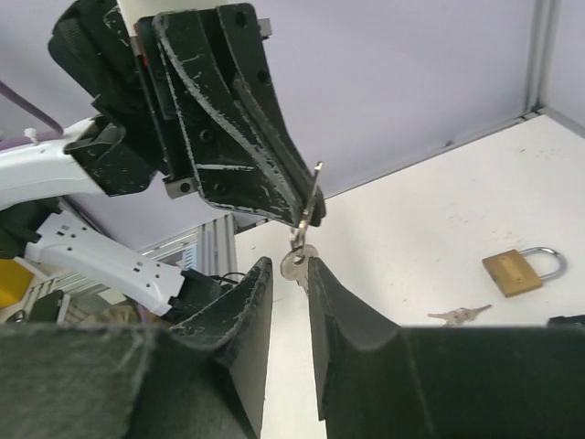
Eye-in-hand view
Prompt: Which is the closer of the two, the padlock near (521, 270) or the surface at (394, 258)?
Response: the padlock near (521, 270)

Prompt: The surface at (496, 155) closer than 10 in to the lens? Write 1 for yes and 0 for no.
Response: 0

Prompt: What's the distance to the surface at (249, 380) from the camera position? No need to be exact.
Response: 8 cm

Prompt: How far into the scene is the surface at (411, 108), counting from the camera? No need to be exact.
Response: 75 cm

